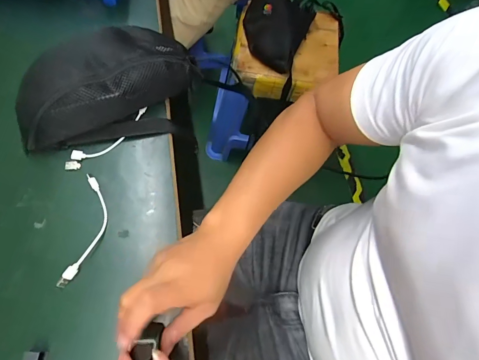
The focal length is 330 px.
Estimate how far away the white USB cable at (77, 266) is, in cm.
42.2
